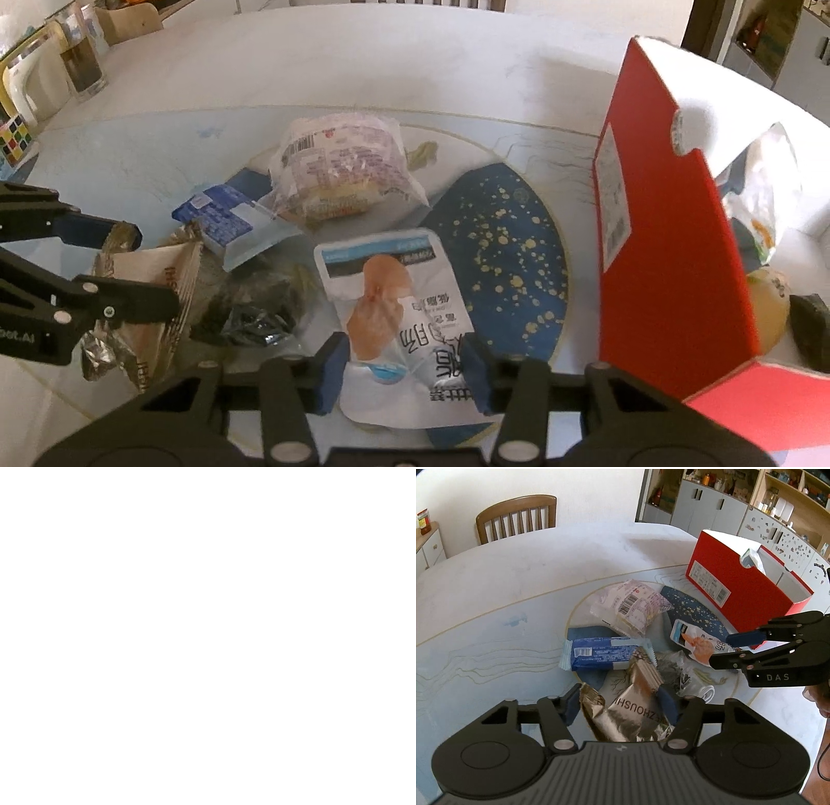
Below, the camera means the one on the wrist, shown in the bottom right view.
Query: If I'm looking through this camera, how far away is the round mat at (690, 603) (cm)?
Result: 31.4
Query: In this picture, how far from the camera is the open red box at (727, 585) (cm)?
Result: 28.6
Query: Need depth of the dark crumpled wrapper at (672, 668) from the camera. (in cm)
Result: 21.6
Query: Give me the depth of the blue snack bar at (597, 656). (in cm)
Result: 19.6
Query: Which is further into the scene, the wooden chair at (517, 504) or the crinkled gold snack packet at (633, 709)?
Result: wooden chair
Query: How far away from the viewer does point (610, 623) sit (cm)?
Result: 23.1
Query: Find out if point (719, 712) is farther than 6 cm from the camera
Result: Yes.
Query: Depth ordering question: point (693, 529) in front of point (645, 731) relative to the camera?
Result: No.
